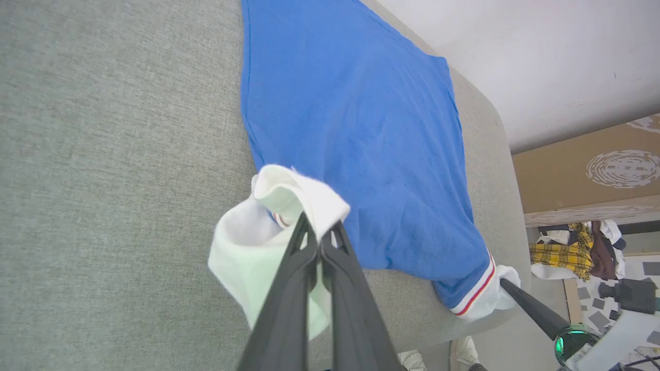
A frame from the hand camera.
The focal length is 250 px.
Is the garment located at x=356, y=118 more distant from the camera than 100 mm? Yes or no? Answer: yes
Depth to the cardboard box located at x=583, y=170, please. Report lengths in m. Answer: Maybe 0.852 m.
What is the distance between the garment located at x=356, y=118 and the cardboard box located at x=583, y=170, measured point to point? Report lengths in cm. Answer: Around 105.2 cm.
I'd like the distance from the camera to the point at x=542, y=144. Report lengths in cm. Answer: 105.0 cm.
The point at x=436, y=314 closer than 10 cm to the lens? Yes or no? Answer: no
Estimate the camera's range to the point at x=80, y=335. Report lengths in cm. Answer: Around 12.5 cm.
